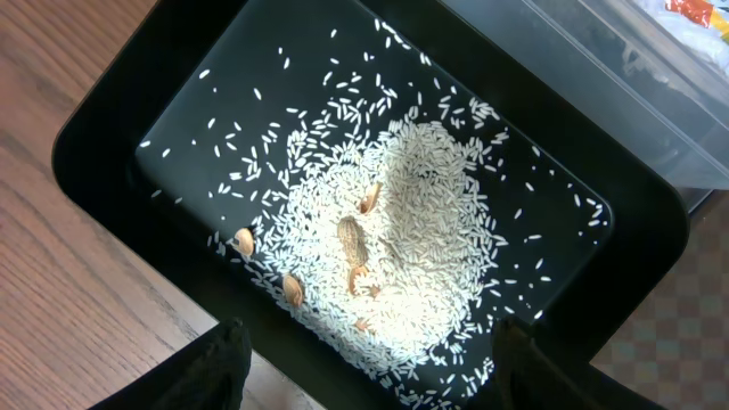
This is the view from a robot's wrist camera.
how much to nudge the hand left or right for the rice at (399, 229)
=> right: 1.9 cm
Looking down from my wrist, is the black tray at (104, 149) off to my left?
=> yes
Find how much the black tray at (104, 149) is above or below the end effector axis, per the wrist camera.
=> up: 1.1 cm
How much more must the gripper move forward for its fingers to be level with the black tray at (104, 149)?
=> 12.4 cm
